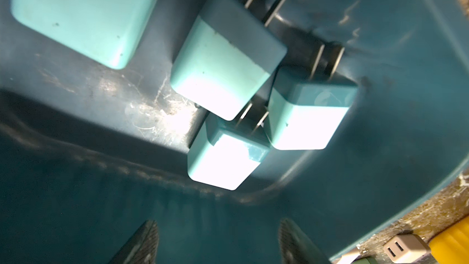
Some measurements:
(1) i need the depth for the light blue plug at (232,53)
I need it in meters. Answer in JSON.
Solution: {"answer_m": 0.08}
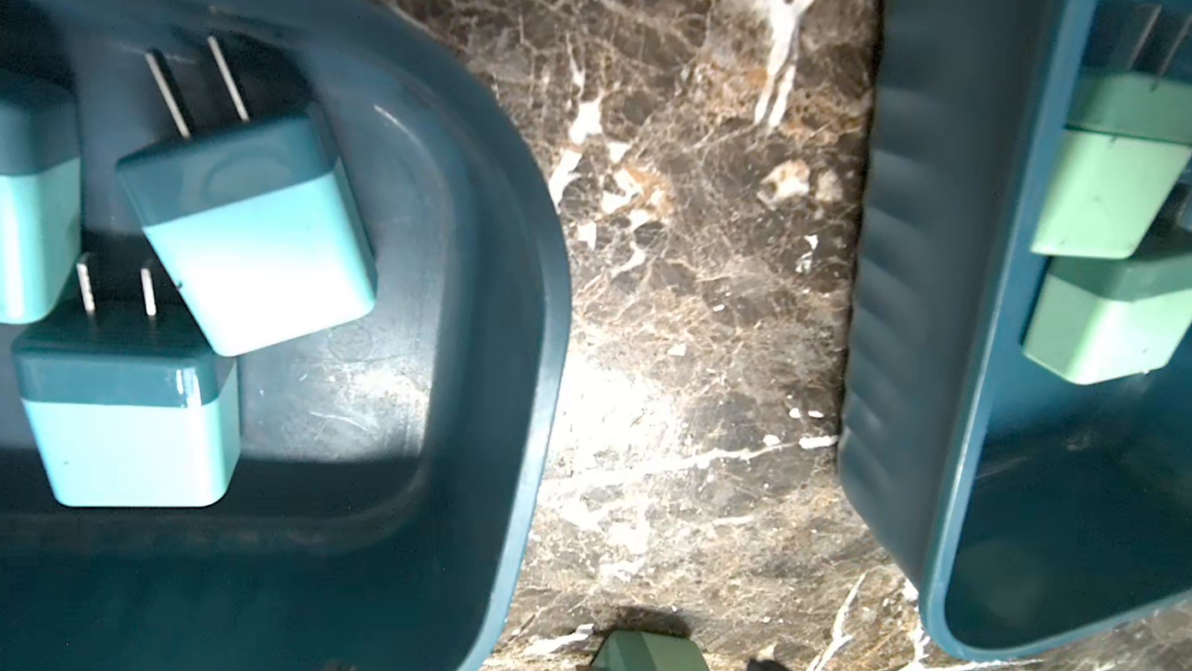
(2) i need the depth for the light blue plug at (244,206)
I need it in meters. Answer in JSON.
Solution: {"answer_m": 0.12}
